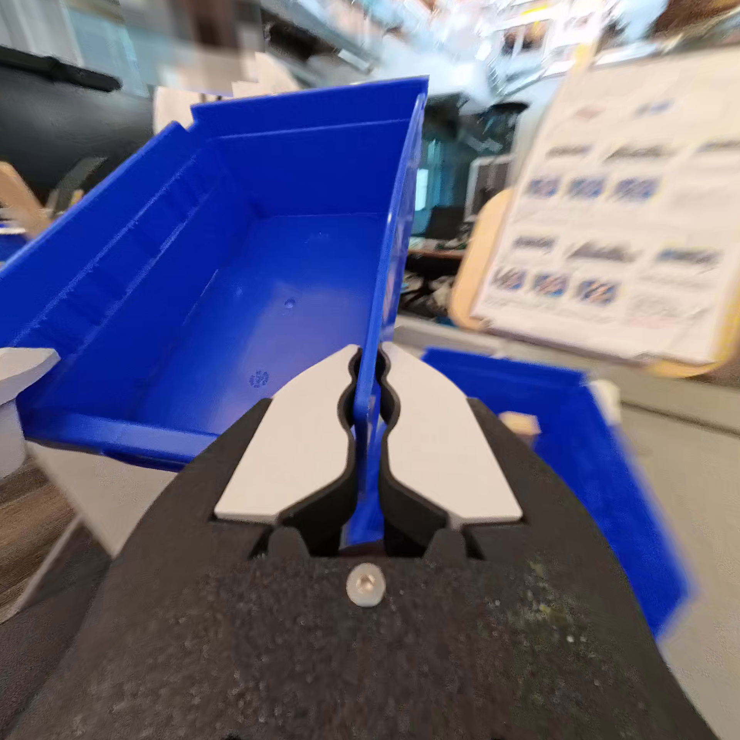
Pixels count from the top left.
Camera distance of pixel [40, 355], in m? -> Around 0.169 m.
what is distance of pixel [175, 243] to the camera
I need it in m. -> Looks like 0.260 m.
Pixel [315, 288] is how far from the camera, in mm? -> Its depth is about 271 mm.
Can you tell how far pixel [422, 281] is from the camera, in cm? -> Its depth is about 319.4 cm.
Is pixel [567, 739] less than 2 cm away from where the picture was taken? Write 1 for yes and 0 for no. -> 0
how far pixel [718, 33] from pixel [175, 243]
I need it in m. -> Approximately 6.146 m.
